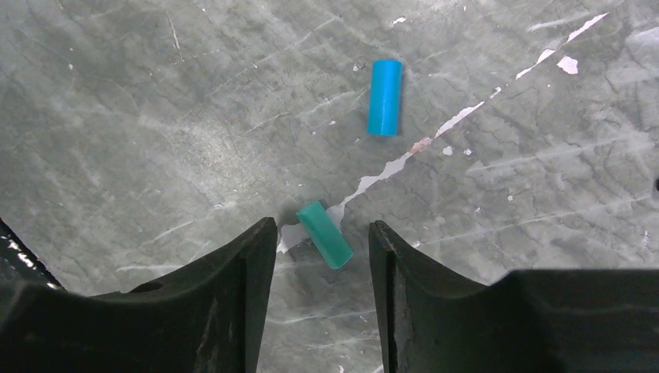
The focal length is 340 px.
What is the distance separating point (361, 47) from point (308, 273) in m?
0.11

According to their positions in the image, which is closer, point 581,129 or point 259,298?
point 259,298

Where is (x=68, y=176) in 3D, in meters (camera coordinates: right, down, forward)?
(-0.128, -0.004, 0.161)

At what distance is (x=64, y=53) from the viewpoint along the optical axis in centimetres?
15.1

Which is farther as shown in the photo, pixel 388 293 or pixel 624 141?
pixel 624 141

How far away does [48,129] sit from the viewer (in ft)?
0.52

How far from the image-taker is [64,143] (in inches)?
6.22

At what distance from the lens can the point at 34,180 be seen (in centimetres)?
16.2

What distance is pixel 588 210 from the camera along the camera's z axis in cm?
15.0

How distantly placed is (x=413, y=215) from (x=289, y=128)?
6.9 centimetres

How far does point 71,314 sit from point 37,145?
0.542 feet

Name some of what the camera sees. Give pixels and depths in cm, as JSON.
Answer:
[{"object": "blue cap", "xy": [385, 96], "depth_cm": 13.7}, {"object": "teal cap", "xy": [323, 233], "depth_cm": 15.3}]

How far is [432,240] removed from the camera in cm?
15.6

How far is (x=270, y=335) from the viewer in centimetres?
17.0

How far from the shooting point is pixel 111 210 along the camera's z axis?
162 mm

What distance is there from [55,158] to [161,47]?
0.248 ft

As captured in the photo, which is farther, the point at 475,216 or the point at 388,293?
the point at 475,216

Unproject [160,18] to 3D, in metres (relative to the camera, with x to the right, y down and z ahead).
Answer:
(-0.076, -0.073, 0.146)
